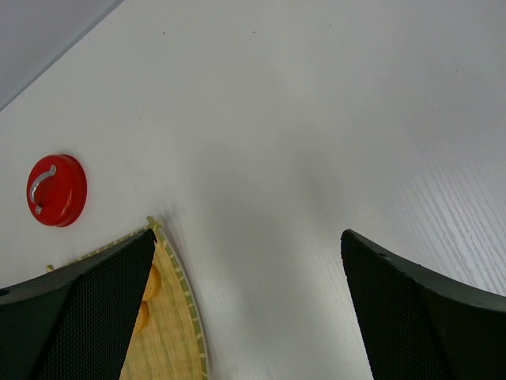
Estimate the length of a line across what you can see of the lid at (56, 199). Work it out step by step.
True size ~ 10.2 cm
Edge pixels: (56, 155), (56, 226)
Size in the image = 226 - 155 = 71 px
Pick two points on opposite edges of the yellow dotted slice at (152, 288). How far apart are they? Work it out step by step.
True size ~ 3.7 cm
Edge pixels: (149, 299), (158, 270)
Size in the image = sqrt((158 - 149)**2 + (299 - 270)**2) = 30 px
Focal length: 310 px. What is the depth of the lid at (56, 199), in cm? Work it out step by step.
Distance = focal length * true size / size in the image = 310 * 10.2 / 71 = 44.5 cm
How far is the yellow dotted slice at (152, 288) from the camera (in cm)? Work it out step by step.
Distance = focal length * true size / size in the image = 310 * 3.7 / 30 = 38.2 cm
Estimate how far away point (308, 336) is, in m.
0.314
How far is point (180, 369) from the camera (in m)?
0.361
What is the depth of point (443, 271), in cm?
27.1
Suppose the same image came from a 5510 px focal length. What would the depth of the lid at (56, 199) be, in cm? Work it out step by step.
Distance = focal length * true size / size in the image = 5510 * 10.2 / 71 = 791.6 cm
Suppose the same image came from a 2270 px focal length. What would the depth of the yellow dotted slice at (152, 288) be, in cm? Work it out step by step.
Distance = focal length * true size / size in the image = 2270 * 3.7 / 30 = 280.0 cm
